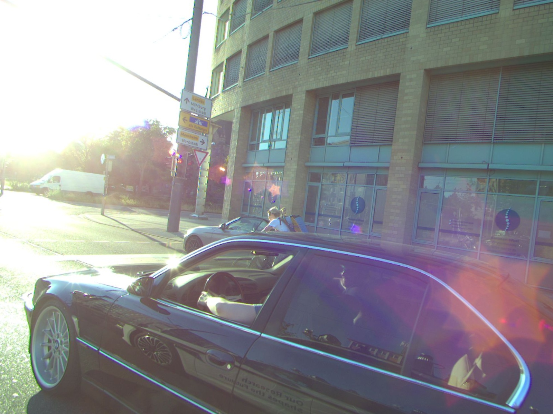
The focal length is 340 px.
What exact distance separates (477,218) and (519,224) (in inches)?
47.7

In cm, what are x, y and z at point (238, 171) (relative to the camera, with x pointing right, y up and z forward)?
(-220, 201, 2026)

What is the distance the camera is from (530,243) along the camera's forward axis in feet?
33.4

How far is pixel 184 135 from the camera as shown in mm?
15123

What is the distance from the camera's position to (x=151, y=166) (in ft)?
210

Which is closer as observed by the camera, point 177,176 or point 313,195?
point 313,195

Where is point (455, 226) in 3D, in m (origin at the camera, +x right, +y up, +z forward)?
(6.25, -0.65, 11.51)

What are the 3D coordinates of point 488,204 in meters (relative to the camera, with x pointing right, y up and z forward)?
(7.05, 0.10, 10.93)

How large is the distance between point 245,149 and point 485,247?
44.9 ft

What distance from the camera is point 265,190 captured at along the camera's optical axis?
18713 mm

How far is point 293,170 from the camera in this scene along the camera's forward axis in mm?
15982

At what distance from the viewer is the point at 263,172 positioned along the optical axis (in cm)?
1894

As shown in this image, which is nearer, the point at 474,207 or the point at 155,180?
the point at 474,207

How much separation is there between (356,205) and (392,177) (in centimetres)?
226

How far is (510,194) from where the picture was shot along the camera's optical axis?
13.0 metres

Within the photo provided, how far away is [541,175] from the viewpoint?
10.1 metres

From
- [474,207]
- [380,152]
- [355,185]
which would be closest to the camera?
[474,207]

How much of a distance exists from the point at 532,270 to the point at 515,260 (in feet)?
1.71

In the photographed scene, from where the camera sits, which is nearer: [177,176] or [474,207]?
[474,207]

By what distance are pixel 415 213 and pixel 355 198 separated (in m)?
2.67

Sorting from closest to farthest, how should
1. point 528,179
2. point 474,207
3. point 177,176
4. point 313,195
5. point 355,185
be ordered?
1. point 528,179
2. point 474,207
3. point 313,195
4. point 355,185
5. point 177,176

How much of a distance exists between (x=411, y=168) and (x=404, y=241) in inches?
98.9

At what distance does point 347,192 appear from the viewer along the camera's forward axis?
14.6m
